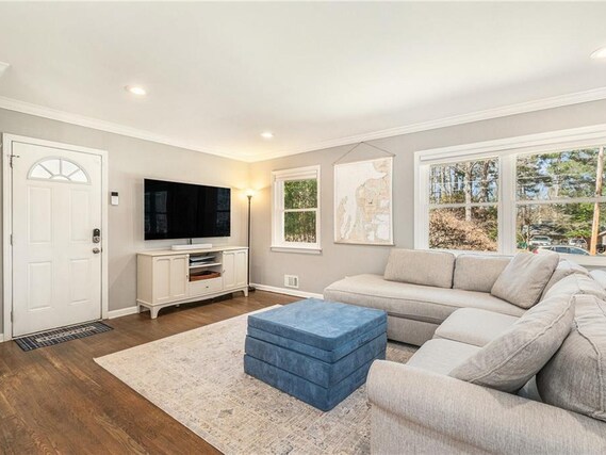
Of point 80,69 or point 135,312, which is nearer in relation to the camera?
point 80,69

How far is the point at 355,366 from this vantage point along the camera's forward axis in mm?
2188

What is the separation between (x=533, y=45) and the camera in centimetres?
219

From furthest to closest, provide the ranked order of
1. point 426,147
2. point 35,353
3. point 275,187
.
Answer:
point 275,187 > point 426,147 > point 35,353

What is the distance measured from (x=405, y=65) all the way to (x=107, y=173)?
12.0 feet

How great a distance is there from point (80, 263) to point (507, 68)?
4.81 metres

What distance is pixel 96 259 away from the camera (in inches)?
151

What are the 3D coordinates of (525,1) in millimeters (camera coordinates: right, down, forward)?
(1290, -1309, 1781)

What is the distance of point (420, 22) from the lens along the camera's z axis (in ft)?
6.46

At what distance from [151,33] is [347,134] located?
2.83 metres

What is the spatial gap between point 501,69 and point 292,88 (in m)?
1.78

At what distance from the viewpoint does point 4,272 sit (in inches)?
125

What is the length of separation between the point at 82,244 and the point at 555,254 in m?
4.94

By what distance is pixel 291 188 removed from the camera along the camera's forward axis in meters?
5.30

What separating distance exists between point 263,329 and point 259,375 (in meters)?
0.36

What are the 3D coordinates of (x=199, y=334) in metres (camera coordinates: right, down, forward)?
(-1.12, 1.15, 3.36)

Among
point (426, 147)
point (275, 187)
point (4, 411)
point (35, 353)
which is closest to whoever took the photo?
point (4, 411)

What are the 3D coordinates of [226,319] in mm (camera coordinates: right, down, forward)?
(-967, 1155, 3915)

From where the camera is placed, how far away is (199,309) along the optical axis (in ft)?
14.3

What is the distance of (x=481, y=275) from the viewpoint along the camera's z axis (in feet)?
10.4

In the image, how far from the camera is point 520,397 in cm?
102

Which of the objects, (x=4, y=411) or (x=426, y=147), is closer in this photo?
(x=4, y=411)

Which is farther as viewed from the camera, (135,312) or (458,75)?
(135,312)
